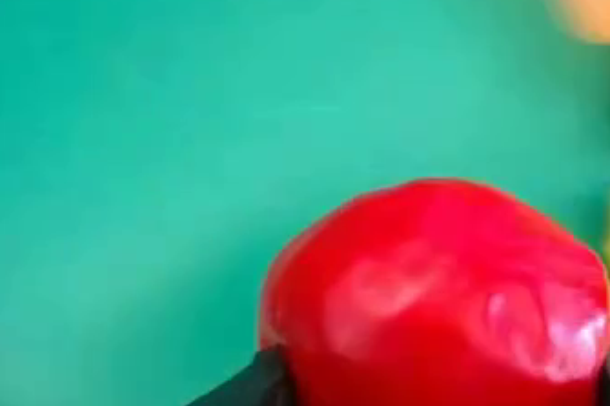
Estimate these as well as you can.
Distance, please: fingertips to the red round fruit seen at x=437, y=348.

2.5 cm

